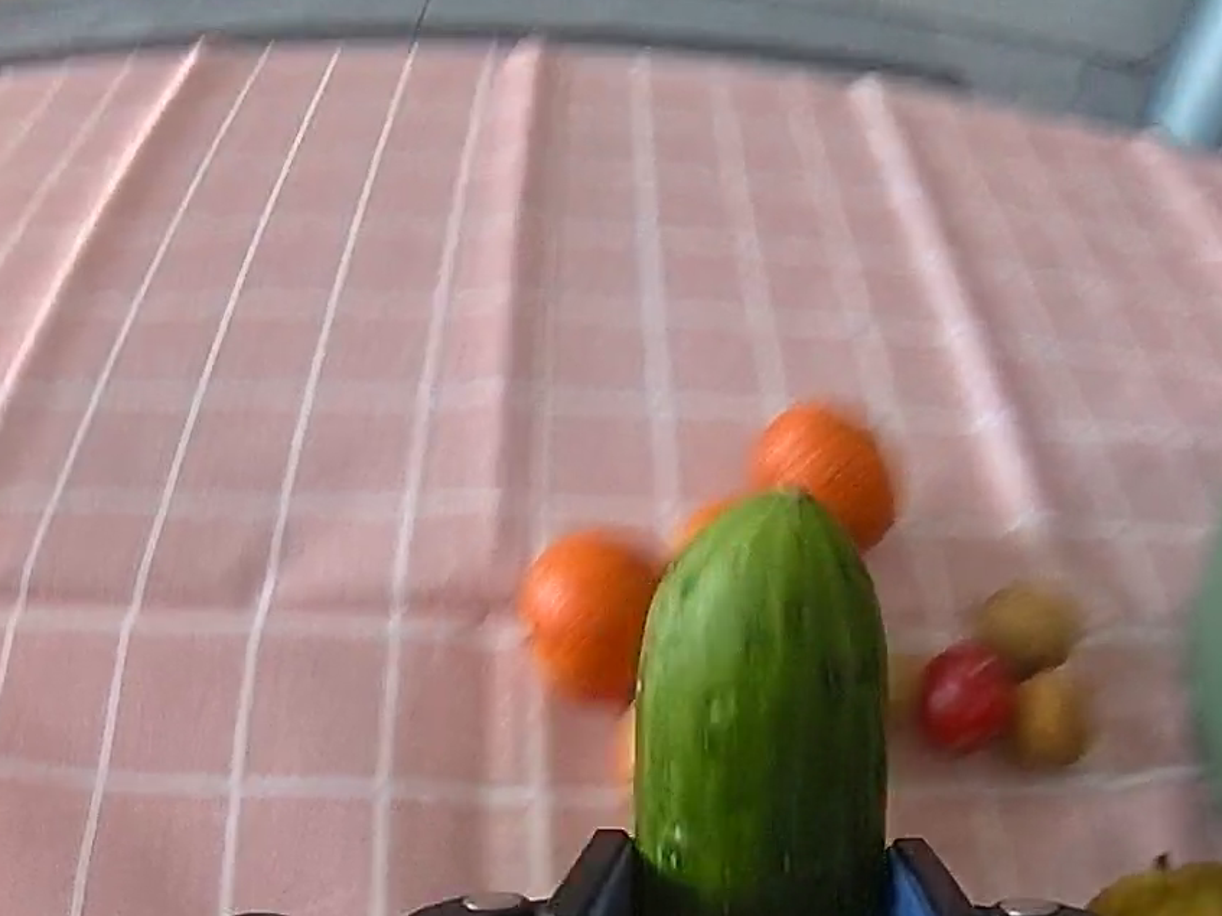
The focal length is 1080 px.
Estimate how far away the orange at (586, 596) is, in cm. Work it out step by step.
Real size ≈ 4.1 cm
Edge pixels: (565, 694), (601, 531)
Apparent size = sqrt((601 - 565)^2 + (694 - 531)^2) = 167 px
Depth = focal length * real size / apparent size = 1080 * 4.1 / 167 = 26.5 cm
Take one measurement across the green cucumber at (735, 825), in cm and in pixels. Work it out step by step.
Real size ≈ 3.1 cm
Edge pixels: (636, 825), (885, 825)
Apparent size = 885 - 636 = 249 px
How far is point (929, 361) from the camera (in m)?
0.389
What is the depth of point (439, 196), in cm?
39.4
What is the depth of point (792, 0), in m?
1.536
